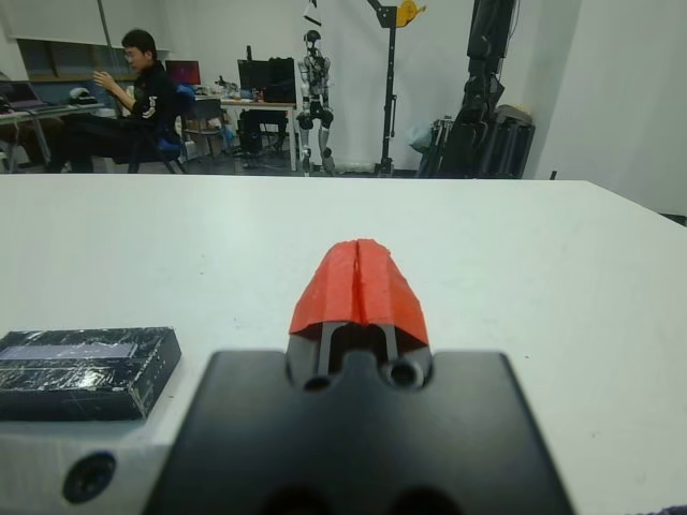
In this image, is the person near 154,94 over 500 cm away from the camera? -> no
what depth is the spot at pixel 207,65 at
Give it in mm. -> 3694 mm from the camera.
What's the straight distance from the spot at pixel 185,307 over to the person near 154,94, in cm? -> About 272.6 cm apart.
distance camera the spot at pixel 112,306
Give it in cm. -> Roughly 27.5 cm.
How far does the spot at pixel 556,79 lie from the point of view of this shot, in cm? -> It's 238.1 cm away.
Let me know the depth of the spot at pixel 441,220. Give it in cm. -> Roughly 46.8 cm from the viewpoint.
